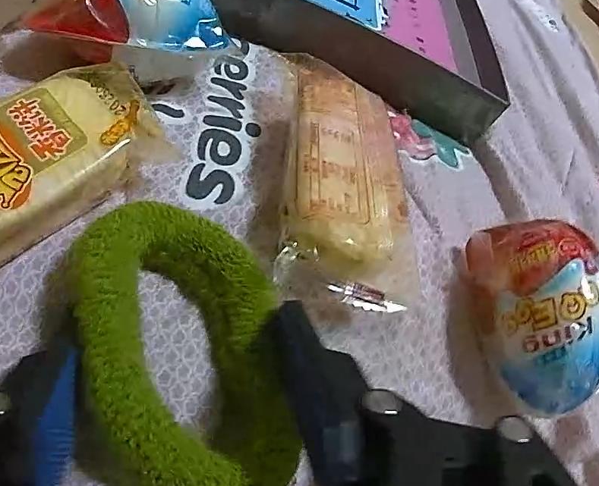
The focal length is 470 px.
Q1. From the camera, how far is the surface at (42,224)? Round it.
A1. 0.11 metres.

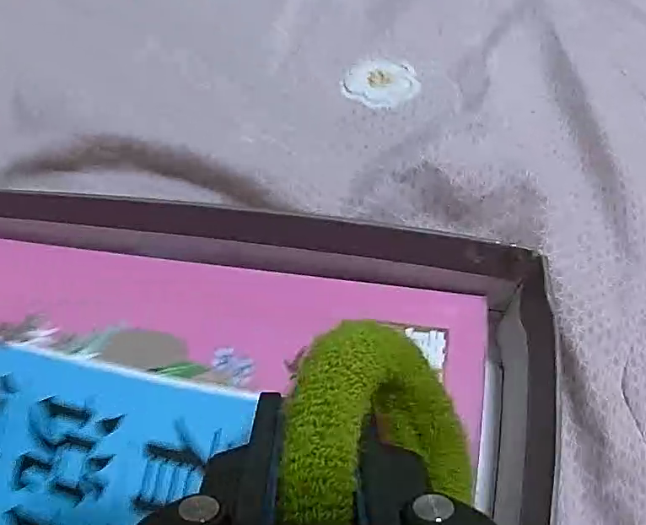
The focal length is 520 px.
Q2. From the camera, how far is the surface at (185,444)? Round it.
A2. 0.16 metres.

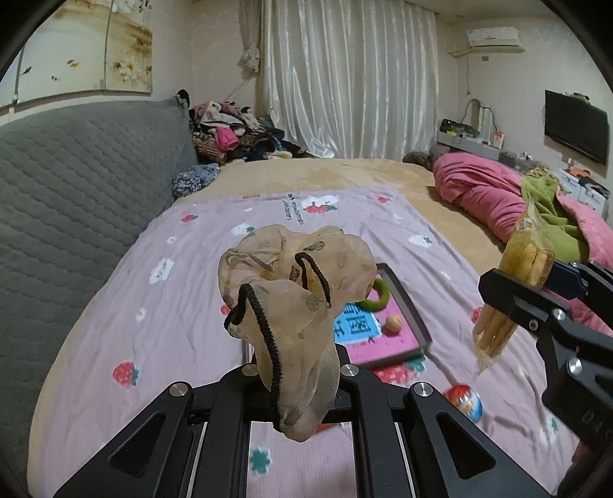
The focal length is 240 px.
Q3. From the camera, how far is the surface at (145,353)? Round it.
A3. 0.34 metres.

